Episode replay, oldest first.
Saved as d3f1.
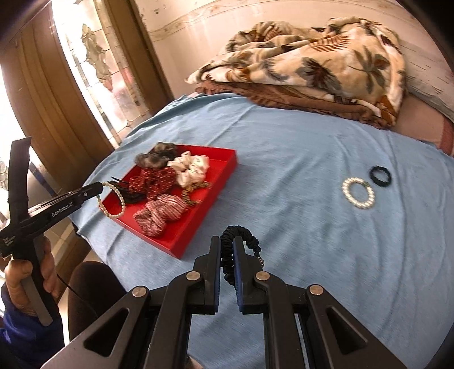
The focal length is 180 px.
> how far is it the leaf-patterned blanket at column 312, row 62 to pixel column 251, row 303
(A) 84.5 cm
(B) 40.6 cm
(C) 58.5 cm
C
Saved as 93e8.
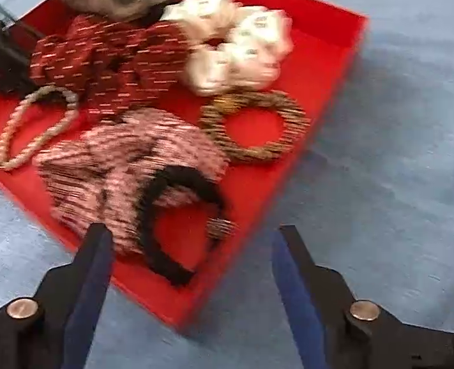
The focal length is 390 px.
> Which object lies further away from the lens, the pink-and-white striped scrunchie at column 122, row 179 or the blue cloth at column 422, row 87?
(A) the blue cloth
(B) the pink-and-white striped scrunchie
A
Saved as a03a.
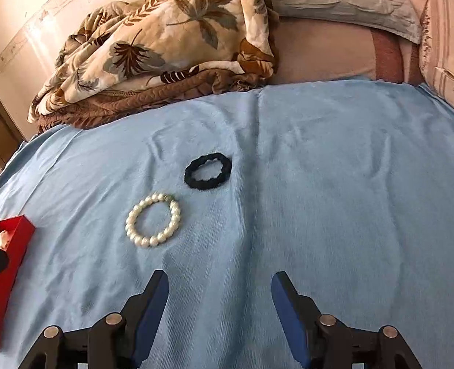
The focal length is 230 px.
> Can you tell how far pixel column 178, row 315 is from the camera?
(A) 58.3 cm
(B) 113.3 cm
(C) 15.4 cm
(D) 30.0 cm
C
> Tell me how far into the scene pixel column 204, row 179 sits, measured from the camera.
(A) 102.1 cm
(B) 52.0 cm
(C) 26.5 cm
C
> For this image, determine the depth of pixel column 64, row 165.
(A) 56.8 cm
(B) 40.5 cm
B
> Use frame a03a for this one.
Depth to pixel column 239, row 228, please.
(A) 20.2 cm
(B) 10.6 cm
A
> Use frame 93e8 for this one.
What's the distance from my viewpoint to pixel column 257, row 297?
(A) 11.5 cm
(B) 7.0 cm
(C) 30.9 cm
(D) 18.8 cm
D
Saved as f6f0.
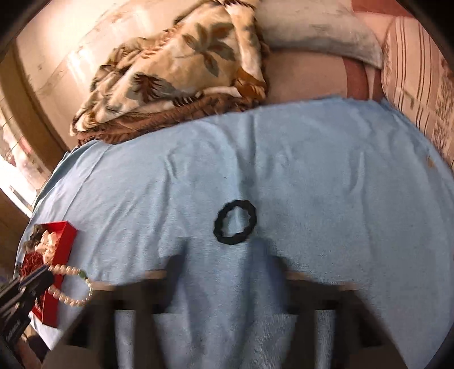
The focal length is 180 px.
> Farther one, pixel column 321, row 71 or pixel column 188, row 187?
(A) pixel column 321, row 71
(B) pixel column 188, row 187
A
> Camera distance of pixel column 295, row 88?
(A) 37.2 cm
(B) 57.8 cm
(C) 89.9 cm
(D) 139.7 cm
A
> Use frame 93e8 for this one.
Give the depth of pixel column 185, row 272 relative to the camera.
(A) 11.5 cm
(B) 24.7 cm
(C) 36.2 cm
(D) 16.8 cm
D
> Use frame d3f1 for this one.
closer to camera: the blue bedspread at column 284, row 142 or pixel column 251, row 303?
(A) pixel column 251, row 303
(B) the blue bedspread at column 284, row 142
A
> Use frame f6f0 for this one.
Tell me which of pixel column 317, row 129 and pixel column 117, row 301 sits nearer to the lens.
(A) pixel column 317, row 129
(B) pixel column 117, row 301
B
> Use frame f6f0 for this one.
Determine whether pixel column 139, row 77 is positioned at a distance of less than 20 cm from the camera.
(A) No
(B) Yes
A
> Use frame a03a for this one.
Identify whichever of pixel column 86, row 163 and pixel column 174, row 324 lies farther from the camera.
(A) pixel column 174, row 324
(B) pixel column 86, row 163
B
